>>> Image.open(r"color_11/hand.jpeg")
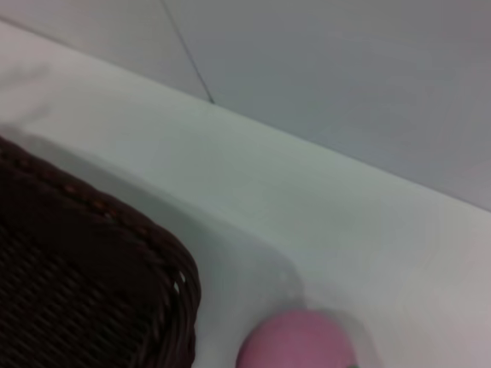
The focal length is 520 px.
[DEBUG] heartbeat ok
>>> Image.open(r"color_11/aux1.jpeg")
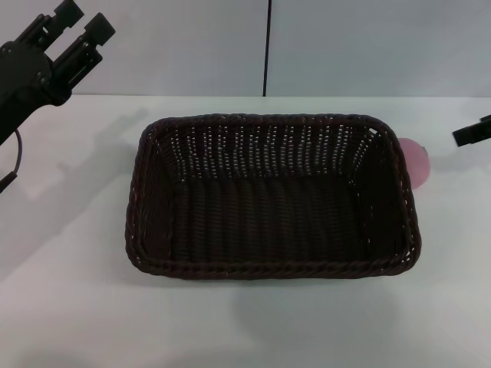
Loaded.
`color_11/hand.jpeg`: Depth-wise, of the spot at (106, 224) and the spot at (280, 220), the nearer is the spot at (106, 224).
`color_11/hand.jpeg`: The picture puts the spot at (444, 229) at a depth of 12.4 inches.
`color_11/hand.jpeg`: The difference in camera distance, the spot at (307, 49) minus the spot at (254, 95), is -3.4 inches.
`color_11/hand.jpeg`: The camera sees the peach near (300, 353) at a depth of 11.0 inches.
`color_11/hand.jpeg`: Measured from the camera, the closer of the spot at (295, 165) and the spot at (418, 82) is the spot at (418, 82).
